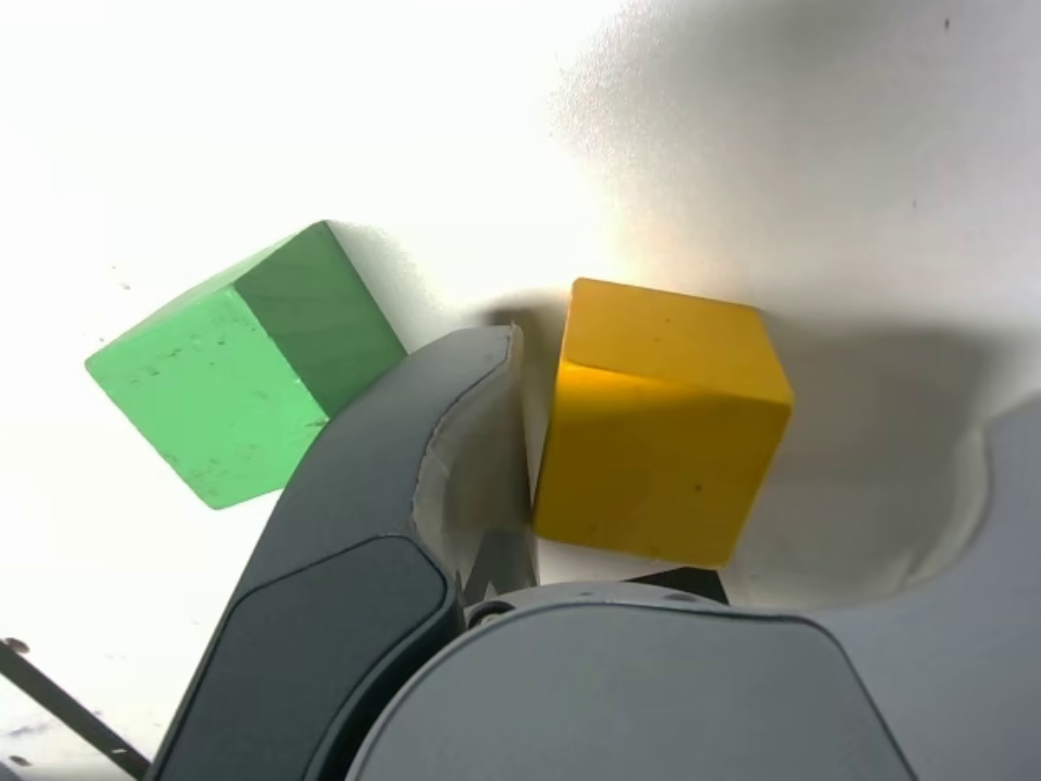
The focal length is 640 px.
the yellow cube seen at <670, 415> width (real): 3.8 cm
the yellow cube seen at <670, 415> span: 5.5 cm
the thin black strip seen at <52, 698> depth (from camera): 26.6 cm
